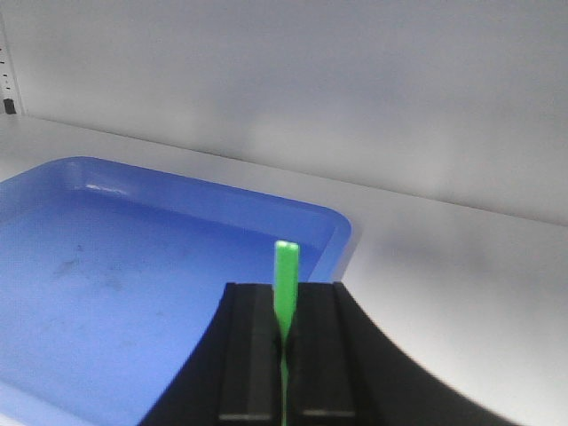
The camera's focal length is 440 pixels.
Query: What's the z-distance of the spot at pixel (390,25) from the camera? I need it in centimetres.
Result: 44.3 cm.
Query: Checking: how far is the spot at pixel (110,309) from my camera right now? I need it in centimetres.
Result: 30.9 cm.
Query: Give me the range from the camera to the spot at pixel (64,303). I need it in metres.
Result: 0.312 m.
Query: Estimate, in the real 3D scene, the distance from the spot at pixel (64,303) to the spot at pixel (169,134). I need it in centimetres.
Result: 33.7 cm.
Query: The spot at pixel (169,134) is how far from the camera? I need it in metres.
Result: 0.608 m.
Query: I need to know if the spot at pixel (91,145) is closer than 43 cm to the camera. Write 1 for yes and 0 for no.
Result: 0
